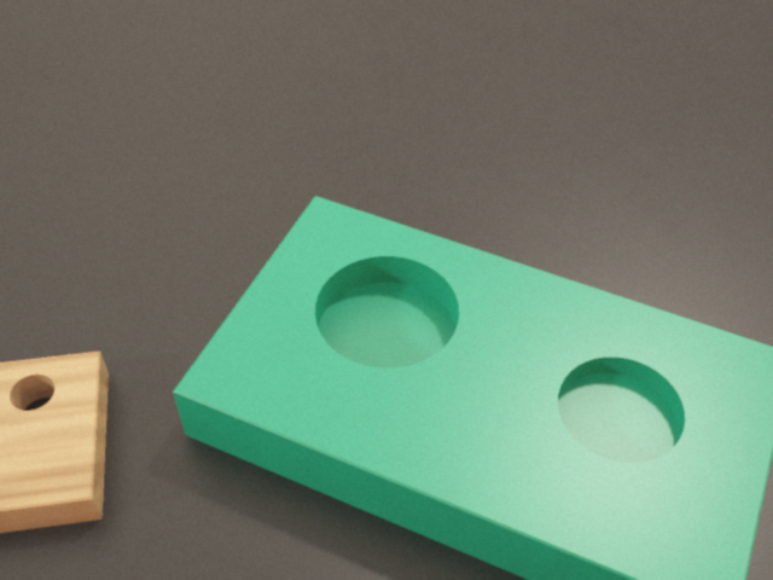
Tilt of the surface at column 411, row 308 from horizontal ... 0 deg
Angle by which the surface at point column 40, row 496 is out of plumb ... 90 deg
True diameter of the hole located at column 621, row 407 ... 31 mm
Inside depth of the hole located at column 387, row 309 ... 11 mm
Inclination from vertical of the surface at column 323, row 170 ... 90 deg
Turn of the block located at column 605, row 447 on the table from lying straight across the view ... 24 deg
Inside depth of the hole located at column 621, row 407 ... 7 mm
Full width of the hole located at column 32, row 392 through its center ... 12 mm
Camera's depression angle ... 50 deg
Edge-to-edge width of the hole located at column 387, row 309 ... 39 mm
